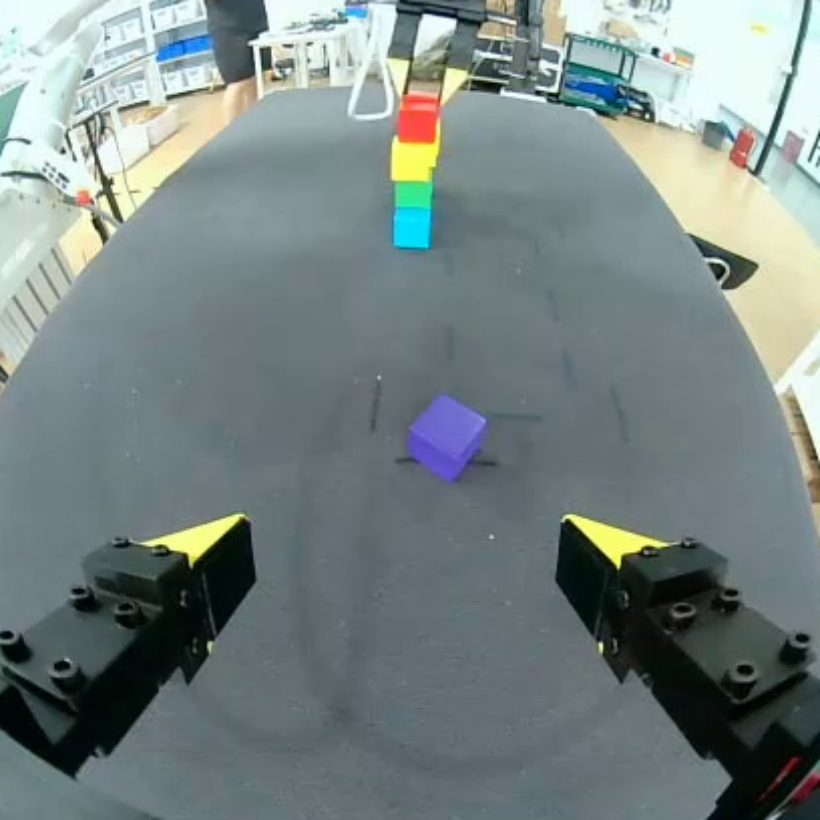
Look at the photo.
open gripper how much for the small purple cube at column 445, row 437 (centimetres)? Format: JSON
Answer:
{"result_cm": 3.4}
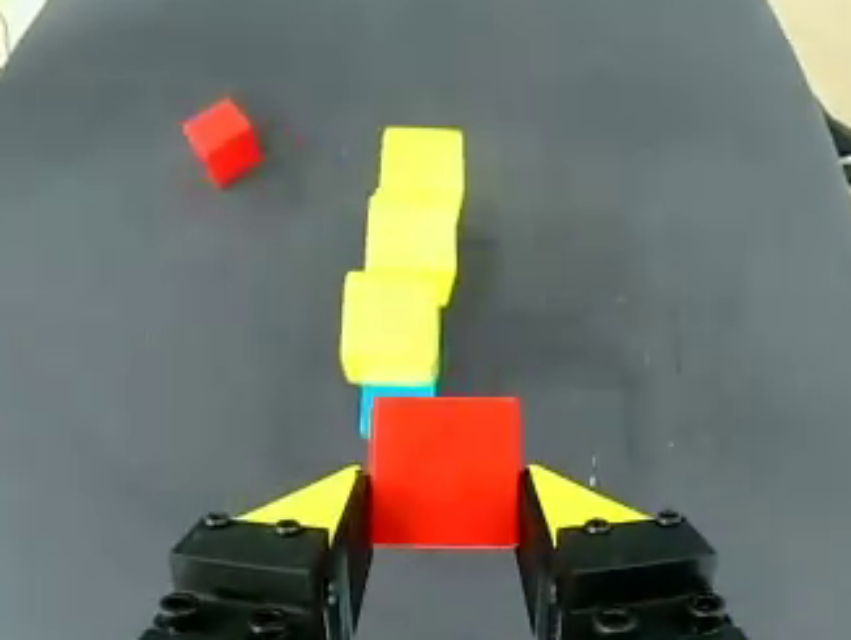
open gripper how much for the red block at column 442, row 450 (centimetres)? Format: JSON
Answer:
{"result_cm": 3.1}
